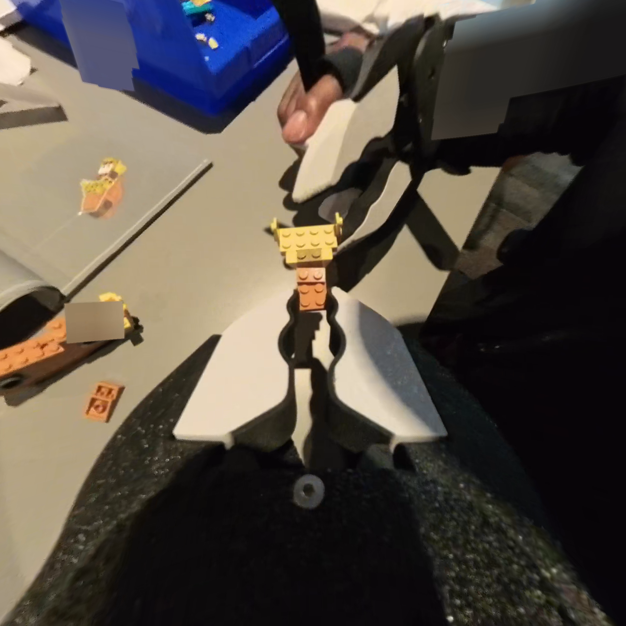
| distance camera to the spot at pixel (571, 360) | 16.9 centimeters. |
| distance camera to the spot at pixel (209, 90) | 26.5 centimeters. |
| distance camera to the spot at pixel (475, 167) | 31.5 centimeters. |
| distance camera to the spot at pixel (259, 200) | 26.8 centimeters. |
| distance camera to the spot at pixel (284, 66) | 33.8 centimeters. |
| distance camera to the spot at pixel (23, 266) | 20.3 centimeters. |
